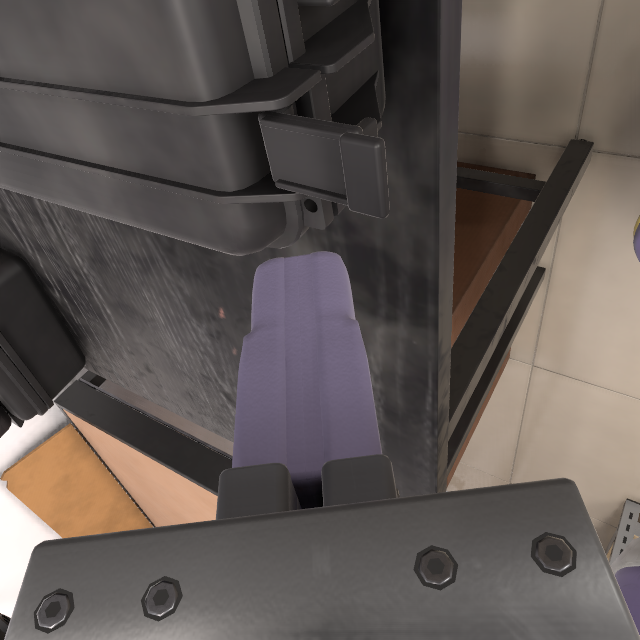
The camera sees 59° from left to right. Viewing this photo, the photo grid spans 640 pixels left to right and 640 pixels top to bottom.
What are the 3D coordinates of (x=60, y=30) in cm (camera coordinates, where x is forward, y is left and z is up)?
(17.7, 8.2, 9.2)

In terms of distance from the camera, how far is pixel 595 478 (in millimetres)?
1590

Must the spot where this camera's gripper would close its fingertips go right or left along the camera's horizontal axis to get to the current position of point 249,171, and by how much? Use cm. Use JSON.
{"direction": "left", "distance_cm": 2.0}

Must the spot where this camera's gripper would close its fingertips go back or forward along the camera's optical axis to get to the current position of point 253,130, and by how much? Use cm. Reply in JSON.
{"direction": "forward", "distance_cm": 5.0}

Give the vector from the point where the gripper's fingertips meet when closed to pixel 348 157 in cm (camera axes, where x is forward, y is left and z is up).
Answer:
(2.1, -1.2, 3.5)

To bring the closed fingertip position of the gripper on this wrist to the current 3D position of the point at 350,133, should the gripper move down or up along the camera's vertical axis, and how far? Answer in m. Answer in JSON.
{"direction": "up", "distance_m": 0.041}

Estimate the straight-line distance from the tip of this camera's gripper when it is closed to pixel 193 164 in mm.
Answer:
81

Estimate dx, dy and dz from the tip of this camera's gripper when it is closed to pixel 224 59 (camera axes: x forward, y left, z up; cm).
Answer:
(3.2, 2.4, 6.6)

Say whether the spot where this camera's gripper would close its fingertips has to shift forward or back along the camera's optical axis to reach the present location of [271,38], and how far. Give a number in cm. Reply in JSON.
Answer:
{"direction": "forward", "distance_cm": 3.7}

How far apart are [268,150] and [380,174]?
0.043m

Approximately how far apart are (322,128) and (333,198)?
0.022m

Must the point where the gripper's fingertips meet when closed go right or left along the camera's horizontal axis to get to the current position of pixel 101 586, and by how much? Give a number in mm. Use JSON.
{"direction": "left", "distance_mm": 22}

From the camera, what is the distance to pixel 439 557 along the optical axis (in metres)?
0.063

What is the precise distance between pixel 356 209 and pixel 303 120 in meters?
0.029

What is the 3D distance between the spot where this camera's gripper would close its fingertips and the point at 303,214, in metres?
0.085

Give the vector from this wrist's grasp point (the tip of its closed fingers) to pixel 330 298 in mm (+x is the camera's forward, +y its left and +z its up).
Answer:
(-19, -6, -5)

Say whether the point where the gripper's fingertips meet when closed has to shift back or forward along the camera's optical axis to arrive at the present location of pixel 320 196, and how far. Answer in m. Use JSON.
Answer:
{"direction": "forward", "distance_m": 0.041}

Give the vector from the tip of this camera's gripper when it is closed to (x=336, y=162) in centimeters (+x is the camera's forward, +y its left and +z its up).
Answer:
(3.1, -0.9, 3.6)

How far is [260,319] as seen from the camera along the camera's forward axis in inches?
4.35

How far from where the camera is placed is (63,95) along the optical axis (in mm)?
195
